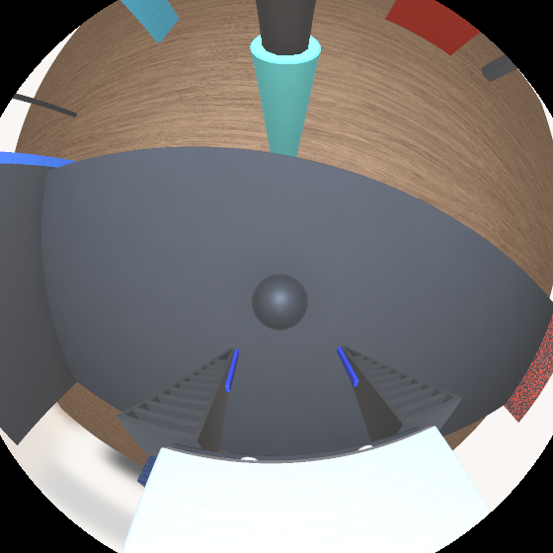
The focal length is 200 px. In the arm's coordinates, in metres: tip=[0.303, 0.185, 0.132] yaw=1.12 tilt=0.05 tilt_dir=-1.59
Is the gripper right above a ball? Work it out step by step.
Ball: at (279, 301)
Spot straight below the gripper: (287, 314)
Error right in the image ≈ -0.007 m
Error up in the image ≈ 0.012 m
Image right, in the arm's axes = (cos(yaw), sin(yaw)) = (cos(1.12), sin(1.12)) = (0.436, 0.900)
Image up, in the arm's axes = (-sin(yaw), cos(yaw)) = (-0.900, 0.436)
Move = error right · image right + error up · image up = -0.007 · (0.436, 0.900) + 0.012 · (-0.900, 0.436) = (-0.014, -0.001) m
New position = tip + move = (0.303, 0.185) + (-0.014, -0.001) = (0.289, 0.184) m
Length of the move = √((-0.014)² + (-0.001)²) = 0.014 m
Lined up (within 0.02 m)? 0.014 < 0.02, so yes
